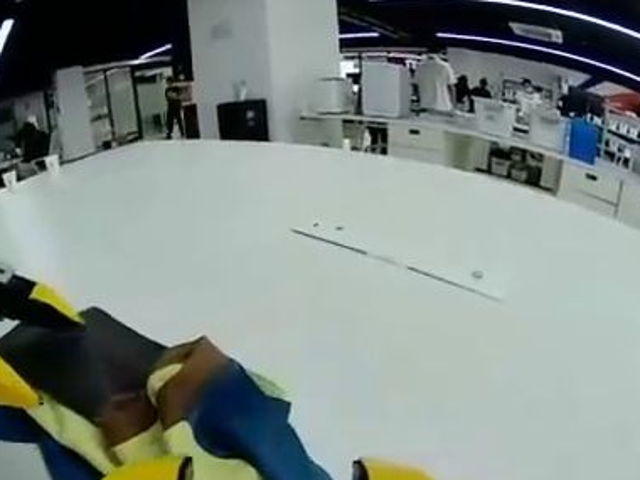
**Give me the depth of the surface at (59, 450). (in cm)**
It's 14.8 cm away.

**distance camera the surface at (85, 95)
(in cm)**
Its depth is about 481.9 cm.

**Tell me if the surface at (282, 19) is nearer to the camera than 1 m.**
no

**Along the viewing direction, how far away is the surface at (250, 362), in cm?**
It's roughly 25.9 cm from the lens.

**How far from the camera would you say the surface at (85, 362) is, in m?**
That's 0.195 m.

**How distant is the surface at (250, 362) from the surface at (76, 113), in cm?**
It comes to 651.2 cm.

